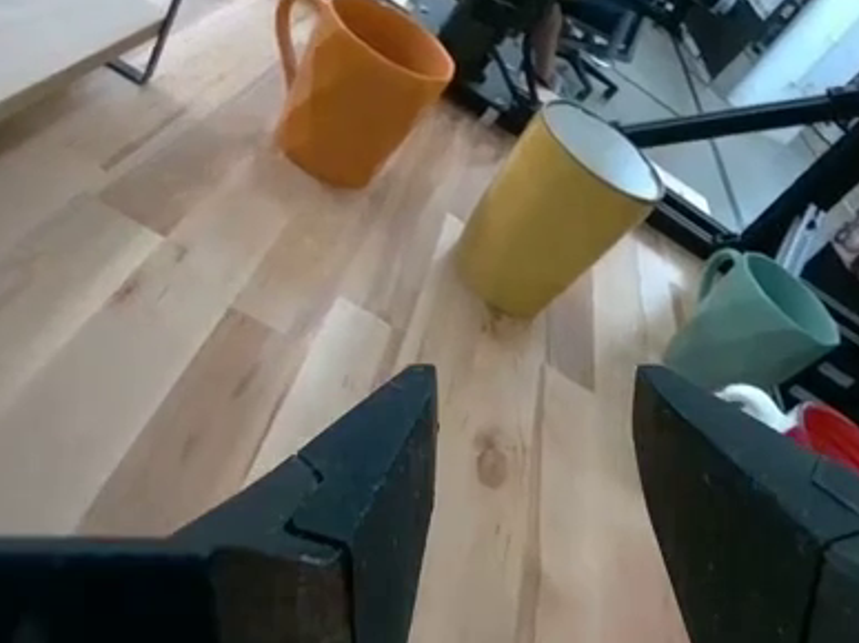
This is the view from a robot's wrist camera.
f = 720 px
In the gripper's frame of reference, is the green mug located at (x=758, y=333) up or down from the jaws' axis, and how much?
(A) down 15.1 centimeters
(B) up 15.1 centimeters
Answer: A
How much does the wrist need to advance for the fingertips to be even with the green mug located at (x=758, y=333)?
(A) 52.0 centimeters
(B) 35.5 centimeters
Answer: B
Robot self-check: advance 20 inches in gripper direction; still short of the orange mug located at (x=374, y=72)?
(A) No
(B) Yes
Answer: A
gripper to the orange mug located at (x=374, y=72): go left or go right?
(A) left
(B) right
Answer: A
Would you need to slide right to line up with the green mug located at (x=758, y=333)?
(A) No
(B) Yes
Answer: B
